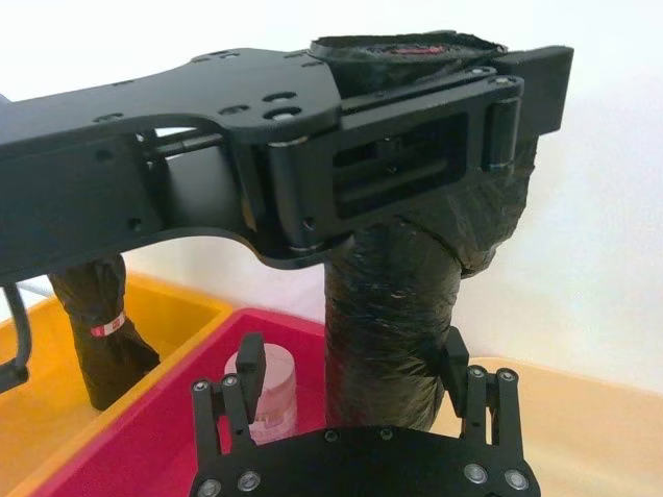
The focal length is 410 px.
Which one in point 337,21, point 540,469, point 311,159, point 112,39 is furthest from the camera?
point 112,39

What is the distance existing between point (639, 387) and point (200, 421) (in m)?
0.307

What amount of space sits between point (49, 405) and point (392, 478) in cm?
38.9

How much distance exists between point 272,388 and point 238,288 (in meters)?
0.140

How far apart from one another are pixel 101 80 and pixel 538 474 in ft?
1.583

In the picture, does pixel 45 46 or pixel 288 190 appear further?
pixel 45 46

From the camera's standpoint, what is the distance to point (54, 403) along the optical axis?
363mm

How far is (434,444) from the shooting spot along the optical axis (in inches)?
3.75

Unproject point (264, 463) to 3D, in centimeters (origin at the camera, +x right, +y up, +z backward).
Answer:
(-1.5, -4.9, -9.2)

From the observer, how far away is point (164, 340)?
41.8cm

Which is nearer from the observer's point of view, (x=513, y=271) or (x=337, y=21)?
(x=337, y=21)

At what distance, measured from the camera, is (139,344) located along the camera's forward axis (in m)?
0.348

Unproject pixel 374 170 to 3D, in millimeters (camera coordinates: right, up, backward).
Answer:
(10, 17, -91)

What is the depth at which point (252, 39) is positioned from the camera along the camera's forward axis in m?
0.289

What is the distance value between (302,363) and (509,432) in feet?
0.889

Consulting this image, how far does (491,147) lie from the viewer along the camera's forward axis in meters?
0.091

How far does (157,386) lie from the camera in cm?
29.3

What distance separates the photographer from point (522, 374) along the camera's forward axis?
30.4cm

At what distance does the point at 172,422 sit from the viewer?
0.304 meters

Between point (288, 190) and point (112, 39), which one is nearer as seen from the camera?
point (288, 190)

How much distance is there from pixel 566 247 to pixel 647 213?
0.154 feet

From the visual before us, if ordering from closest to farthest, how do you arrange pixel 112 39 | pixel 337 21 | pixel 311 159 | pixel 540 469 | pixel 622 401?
pixel 311 159 < pixel 337 21 < pixel 622 401 < pixel 540 469 < pixel 112 39

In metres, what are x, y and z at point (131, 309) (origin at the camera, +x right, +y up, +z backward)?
(-0.207, -0.064, -0.423)
